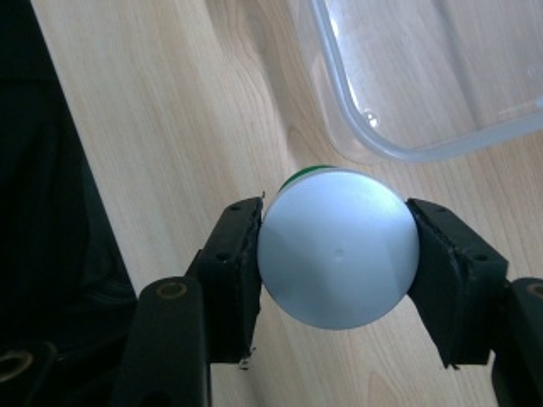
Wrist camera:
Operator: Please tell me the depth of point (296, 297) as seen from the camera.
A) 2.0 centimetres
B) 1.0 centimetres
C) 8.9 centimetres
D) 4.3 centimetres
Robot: C
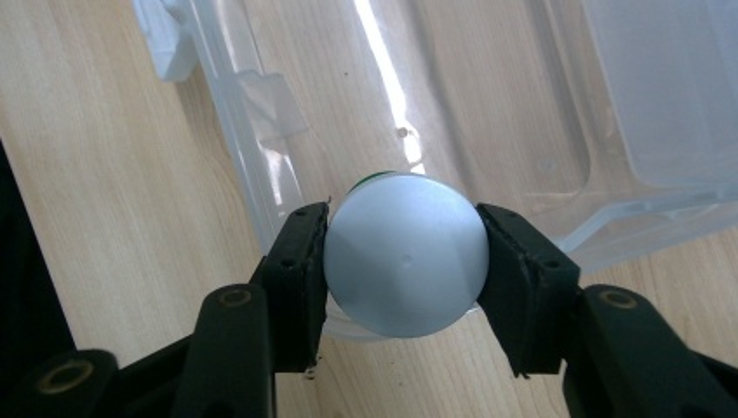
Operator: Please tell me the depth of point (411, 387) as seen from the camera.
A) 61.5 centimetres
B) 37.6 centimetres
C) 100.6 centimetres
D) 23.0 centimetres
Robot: D
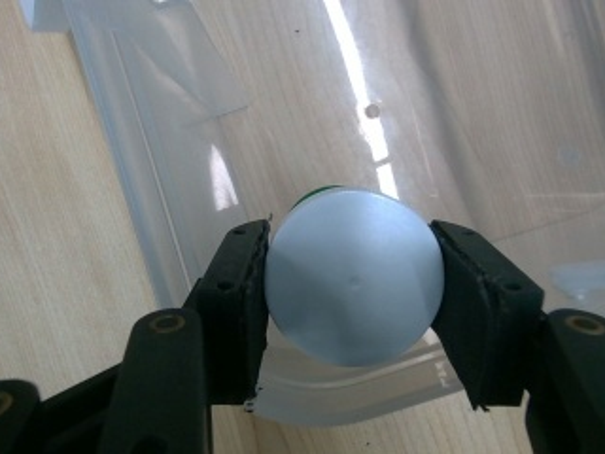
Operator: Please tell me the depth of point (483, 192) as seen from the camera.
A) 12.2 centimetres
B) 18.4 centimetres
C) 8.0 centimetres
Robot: B
